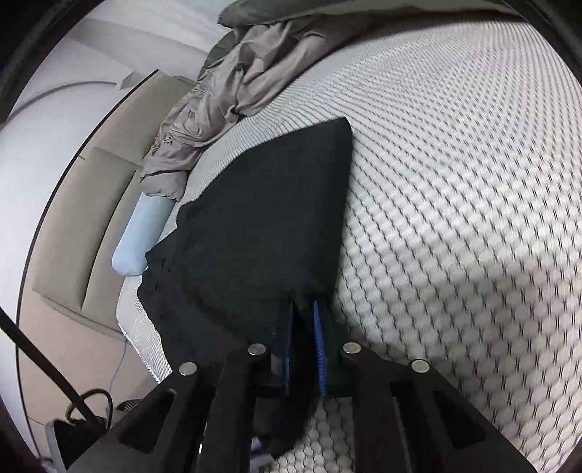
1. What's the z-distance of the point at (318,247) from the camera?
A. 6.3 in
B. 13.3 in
A
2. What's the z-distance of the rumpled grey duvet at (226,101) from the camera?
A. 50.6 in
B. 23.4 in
B
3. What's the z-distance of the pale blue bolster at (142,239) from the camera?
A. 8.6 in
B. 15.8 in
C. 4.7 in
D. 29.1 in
D
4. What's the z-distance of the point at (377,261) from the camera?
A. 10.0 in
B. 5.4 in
B
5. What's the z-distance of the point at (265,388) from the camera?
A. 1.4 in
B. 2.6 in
B
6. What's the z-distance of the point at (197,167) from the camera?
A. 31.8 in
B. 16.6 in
A
